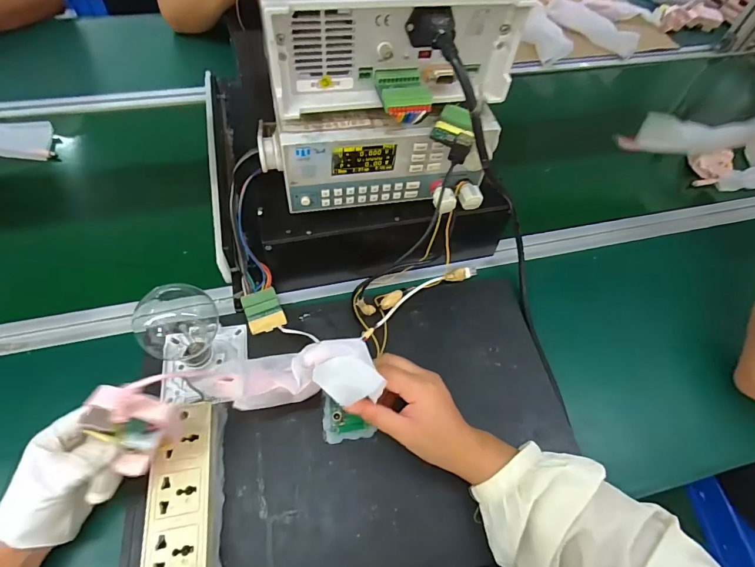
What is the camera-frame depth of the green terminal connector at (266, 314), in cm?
47.0
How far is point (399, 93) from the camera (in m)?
0.346
